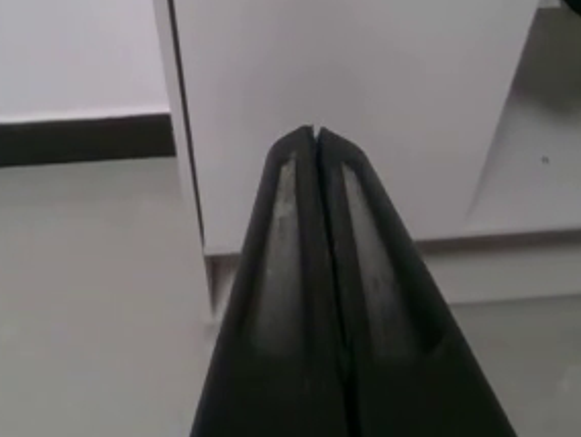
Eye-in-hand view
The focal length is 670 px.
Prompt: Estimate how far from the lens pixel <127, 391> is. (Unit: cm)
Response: ~56.7cm

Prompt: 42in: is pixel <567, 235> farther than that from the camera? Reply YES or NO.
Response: NO

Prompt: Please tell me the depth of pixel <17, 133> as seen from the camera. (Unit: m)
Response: ~0.653m

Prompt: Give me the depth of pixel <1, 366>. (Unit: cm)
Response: ~57.4cm

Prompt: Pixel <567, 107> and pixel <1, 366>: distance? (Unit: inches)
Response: ~21.9in

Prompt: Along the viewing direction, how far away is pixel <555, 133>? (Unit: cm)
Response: ~59.1cm

